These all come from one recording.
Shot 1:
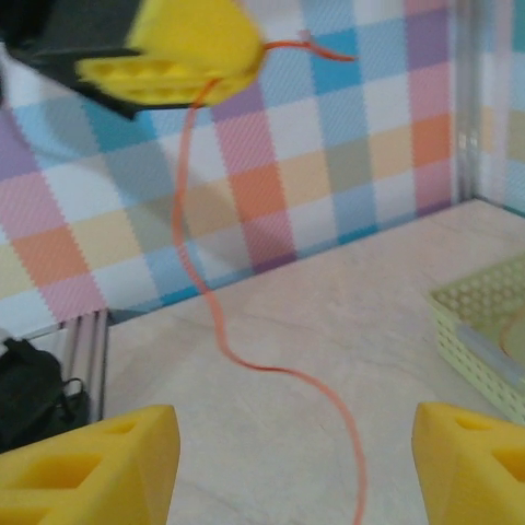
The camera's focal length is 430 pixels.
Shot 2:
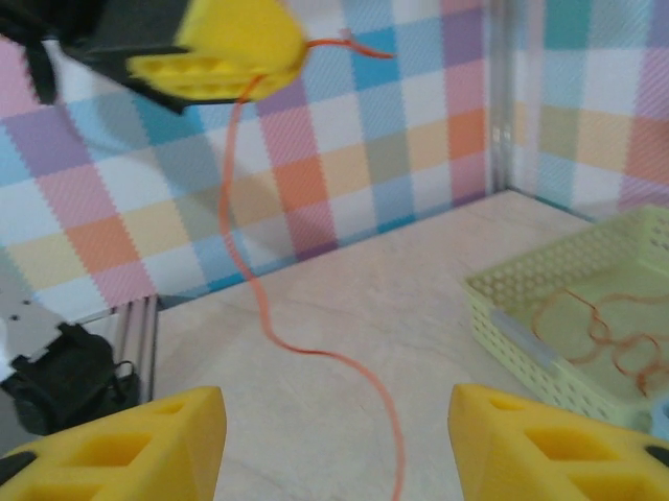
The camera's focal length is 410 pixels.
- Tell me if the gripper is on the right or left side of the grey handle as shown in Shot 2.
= left
